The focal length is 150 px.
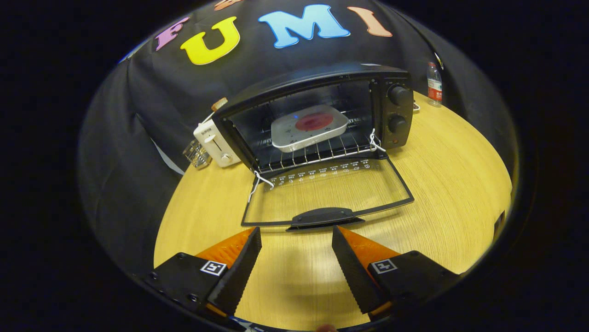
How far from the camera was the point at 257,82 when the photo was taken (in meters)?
0.527

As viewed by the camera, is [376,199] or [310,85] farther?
[376,199]

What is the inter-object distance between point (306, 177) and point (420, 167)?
23.9 cm

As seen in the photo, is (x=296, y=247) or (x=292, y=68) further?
(x=292, y=68)

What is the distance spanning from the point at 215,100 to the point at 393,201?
0.784 metres

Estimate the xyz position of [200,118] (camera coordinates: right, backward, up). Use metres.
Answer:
(-0.507, -0.596, 0.297)

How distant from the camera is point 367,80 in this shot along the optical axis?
0.522 ft

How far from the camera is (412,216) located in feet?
0.550

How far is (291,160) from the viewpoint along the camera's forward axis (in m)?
0.264

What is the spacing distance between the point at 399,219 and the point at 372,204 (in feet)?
0.183

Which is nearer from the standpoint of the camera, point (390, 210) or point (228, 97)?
point (390, 210)

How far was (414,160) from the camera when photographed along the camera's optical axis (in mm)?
238

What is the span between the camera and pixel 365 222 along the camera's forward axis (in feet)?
0.627

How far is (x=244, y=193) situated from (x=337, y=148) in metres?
0.214

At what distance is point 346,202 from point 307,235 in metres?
0.087

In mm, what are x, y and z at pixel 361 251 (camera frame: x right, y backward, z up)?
(48, -89, -73)

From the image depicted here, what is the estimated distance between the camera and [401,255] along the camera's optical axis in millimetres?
63

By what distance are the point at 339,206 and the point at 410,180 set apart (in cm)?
14.6

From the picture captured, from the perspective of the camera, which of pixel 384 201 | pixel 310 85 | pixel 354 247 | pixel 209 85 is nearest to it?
pixel 354 247

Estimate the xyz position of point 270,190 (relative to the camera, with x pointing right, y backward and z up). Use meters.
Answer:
(-0.055, -0.284, -0.049)

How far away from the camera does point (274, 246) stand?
0.197m

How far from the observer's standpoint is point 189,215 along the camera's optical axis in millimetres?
286

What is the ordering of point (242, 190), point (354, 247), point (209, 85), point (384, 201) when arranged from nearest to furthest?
point (354, 247), point (384, 201), point (242, 190), point (209, 85)
